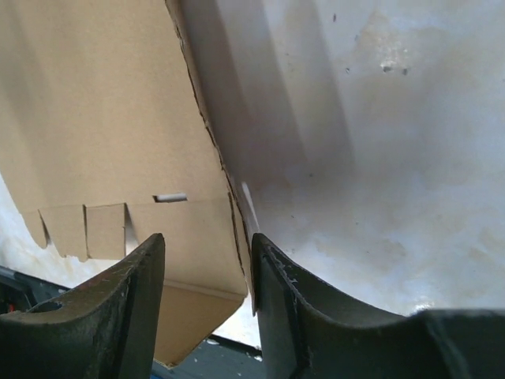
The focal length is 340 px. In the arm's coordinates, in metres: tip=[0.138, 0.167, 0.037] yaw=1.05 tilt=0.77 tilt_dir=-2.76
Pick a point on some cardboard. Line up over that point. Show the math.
Cardboard: at (73, 70)
Going straight down, the gripper lands at: (241, 216)
Error right in the image ≈ -0.125 m
Error up in the image ≈ 0.062 m
Image right, in the arm's axes = (cos(yaw), sin(yaw)) = (cos(1.05), sin(1.05)) = (0.498, 0.867)
Image up, in the arm's axes = (-sin(yaw), cos(yaw)) = (-0.867, 0.498)
Move = error right × image right + error up × image up = -0.125 × (0.498, 0.867) + 0.062 × (-0.867, 0.498) = (-0.116, -0.077) m
Goal = tip + move = (0.138, 0.167) + (-0.116, -0.077) = (0.022, 0.090) m
Length of the move = √((-0.116)² + (-0.077)²) = 0.139 m
Lined up before the move (within 0.02 m)? 0.139 ≥ 0.02, so no
